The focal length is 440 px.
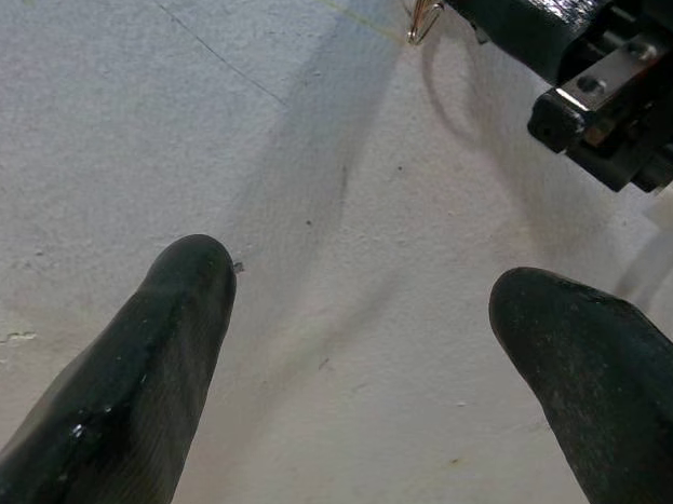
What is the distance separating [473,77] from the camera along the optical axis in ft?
0.627

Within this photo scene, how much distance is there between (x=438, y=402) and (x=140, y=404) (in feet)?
0.822

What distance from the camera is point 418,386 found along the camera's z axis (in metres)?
0.271

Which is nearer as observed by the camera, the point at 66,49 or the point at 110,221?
the point at 66,49

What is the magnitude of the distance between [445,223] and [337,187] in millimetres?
60

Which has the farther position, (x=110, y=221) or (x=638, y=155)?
(x=110, y=221)

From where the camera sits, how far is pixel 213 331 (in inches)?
3.46

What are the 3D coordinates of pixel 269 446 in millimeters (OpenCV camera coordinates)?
(-41, 120, 271)

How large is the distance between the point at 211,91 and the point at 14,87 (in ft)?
0.232

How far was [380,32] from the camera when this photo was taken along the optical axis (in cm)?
17.7

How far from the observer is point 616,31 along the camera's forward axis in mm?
121

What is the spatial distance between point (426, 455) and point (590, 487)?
9.89 inches

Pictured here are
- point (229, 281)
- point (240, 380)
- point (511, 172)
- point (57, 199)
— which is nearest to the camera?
point (229, 281)

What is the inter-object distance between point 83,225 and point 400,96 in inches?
5.83

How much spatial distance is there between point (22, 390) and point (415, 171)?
0.223 m

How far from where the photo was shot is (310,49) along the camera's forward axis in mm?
176

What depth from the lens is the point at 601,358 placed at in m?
0.068

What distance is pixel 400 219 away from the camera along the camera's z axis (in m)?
0.218

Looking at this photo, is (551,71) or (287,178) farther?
(287,178)

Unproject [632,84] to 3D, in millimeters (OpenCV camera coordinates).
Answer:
(73, -41, 107)

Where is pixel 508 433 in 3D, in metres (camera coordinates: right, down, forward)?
(0.119, 0.126, 0.304)

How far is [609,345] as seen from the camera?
6.8 cm

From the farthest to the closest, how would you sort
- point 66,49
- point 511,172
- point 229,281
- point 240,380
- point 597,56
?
point 240,380, point 511,172, point 66,49, point 597,56, point 229,281
